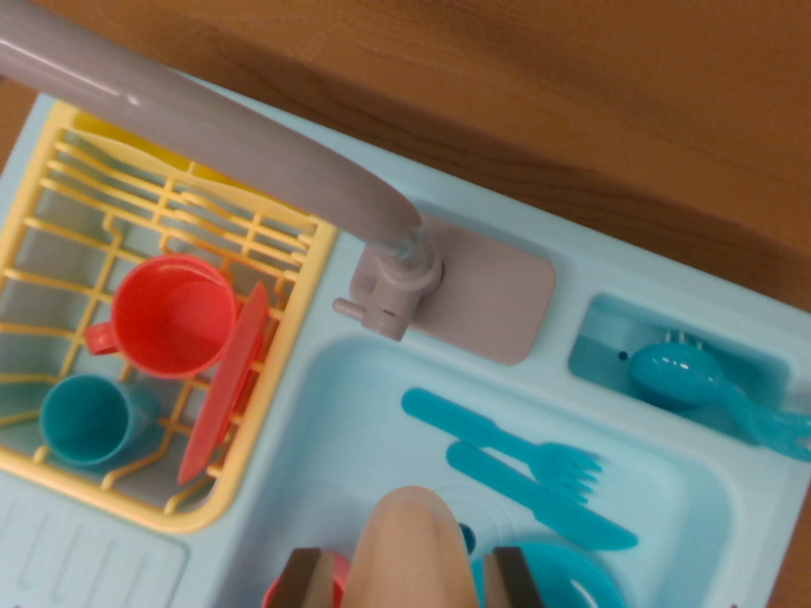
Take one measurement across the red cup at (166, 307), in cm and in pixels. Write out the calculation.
True span ≈ 5.8 cm
Endpoints: (145, 371), (185, 255)
Span in pixels = √((185 − 145)² + (371 − 255)²) = 123 px
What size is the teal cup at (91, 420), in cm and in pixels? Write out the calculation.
True span ≈ 5.4 cm
Endpoints: (39, 420), (155, 420)
Span in pixels = 155 − 39 = 116 px
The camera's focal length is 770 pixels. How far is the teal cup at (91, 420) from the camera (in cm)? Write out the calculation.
Distance = focal length × true span / span in pixels = 770 × 5.4 / 116 = 35.8 cm
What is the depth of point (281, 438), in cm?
35.5
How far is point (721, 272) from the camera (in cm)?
45.2
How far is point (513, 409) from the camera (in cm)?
40.7
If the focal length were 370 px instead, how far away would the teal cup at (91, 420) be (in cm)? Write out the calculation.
Distance = focal length × true span / span in pixels = 370 × 5.4 / 116 = 17.2 cm
